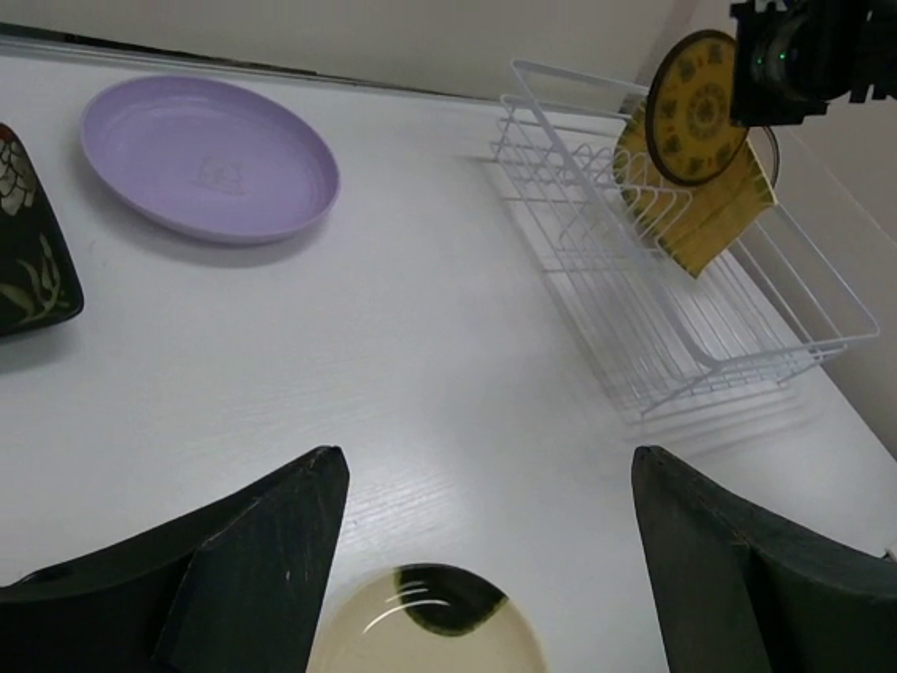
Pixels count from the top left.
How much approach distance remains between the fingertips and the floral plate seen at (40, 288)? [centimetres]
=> 21.5 centimetres
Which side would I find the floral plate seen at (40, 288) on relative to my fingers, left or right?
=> left
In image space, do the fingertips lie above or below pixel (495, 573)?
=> above
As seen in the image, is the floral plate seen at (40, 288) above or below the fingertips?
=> above
